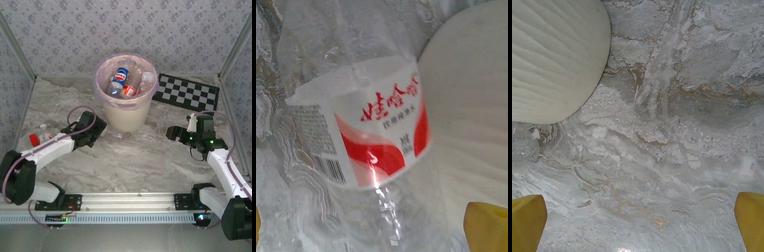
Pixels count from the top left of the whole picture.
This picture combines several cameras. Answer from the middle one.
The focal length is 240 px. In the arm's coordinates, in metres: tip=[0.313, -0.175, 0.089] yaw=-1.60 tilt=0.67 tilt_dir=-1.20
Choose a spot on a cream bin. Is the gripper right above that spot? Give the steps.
Cream bin: at (490, 100)
Going straight down, the gripper lands at: (290, 162)
Gap right in the picture ≈ 0.090 m
Gap up in the picture ≈ 0.039 m
Picture right, in the arm's axes = (cos(yaw), sin(yaw)) = (cos(-1.60), sin(-1.60)) = (-0.029, -1.000)
Picture up, in the arm's axes = (-sin(yaw), cos(yaw)) = (1.000, -0.029)
Move = gap right · picture right + gap up · picture up = 0.090 · (-0.029, -1.000) + 0.039 · (1.000, -0.029) = (0.036, -0.091) m
Target = tip + move = (0.313, -0.175) + (0.036, -0.091) = (0.349, -0.266) m
Length of the move = √(0.036² + (-0.091)²) = 0.098 m
Lined up (within 0.02 m)? 0.098 ≥ 0.02, so no
